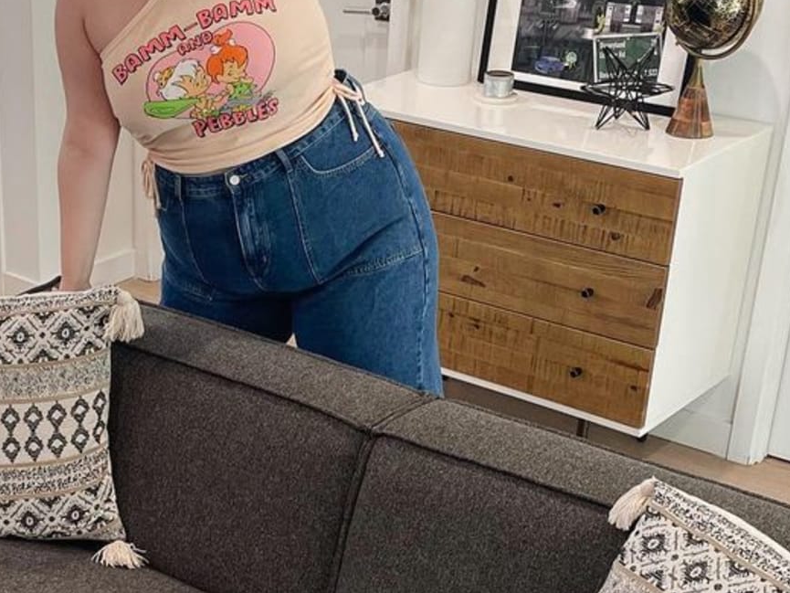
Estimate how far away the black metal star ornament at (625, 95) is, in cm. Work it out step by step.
Opposite edges: (602, 51), (602, 129)
Physical span ≈ 17.4 cm
Span in the image = 129 − 51 = 78 px
Focal length ≈ 1690 px
Depth = focal length × physical span / span in the image = 1690 × 17.4 / 78 = 377.0 cm
